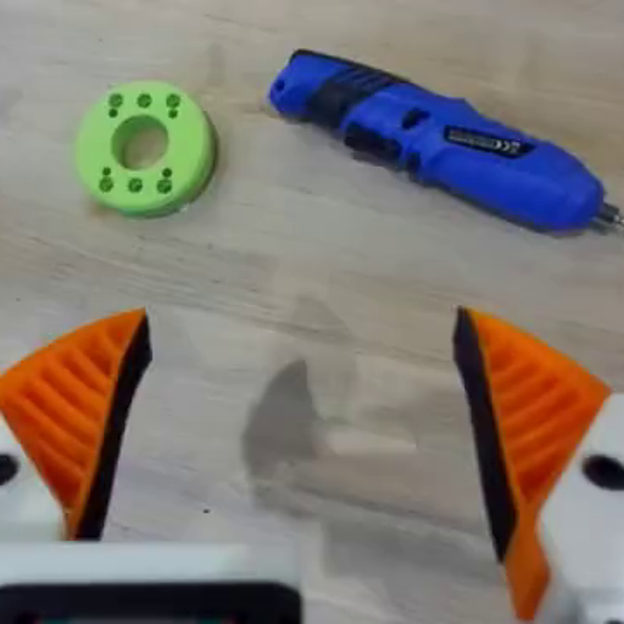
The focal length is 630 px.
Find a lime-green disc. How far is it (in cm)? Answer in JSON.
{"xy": [148, 191], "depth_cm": 39.6}
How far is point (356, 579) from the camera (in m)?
0.366
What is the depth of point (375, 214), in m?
0.401
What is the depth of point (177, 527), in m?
0.381
